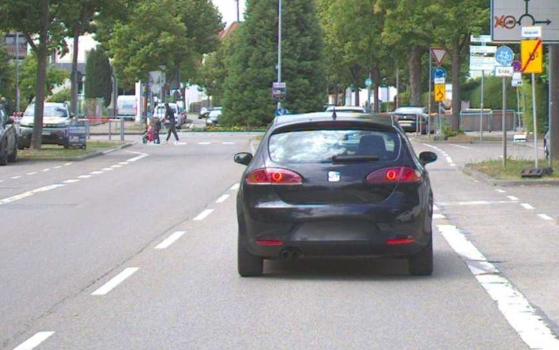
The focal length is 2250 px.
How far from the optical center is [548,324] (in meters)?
15.6

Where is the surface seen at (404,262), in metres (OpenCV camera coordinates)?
(1.07, 0.75, 19.21)

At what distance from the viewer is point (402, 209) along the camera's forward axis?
18.9m

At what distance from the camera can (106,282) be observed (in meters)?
19.7

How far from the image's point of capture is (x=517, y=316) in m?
16.2

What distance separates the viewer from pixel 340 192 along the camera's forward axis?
1876cm

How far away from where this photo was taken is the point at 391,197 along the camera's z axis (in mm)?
18843

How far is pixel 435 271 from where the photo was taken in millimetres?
19193

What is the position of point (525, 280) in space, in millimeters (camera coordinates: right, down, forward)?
(2136, 911, 19511)

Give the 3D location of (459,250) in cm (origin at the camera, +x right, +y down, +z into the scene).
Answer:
(187, 78, 2329)

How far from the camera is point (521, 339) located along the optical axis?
14.6 metres

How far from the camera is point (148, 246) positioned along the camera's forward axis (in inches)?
974
